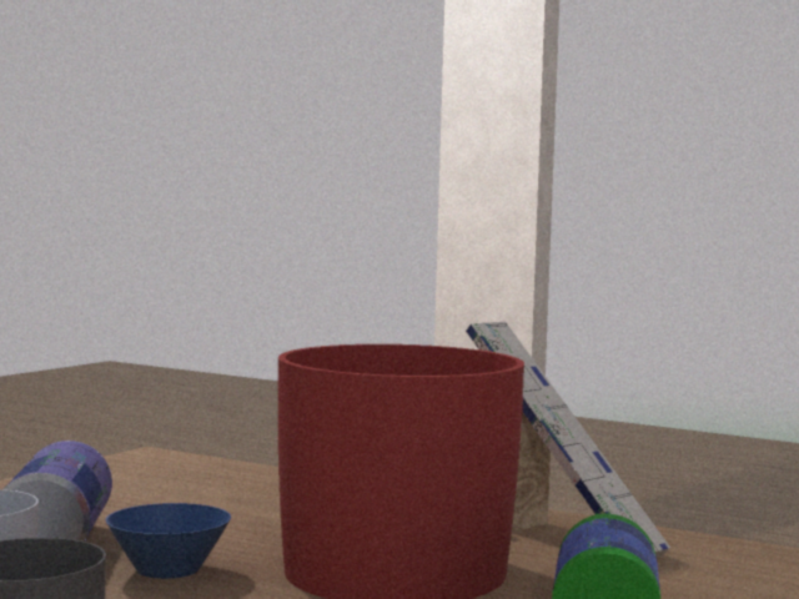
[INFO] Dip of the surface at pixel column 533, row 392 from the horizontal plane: 41 deg
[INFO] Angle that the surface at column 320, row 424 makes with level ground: 89 deg
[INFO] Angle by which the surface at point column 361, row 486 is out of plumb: 3 deg
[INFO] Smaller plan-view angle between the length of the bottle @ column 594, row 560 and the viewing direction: 9 deg
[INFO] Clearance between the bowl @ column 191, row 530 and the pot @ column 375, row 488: 0.03 meters
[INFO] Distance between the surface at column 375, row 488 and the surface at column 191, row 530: 0.18 meters
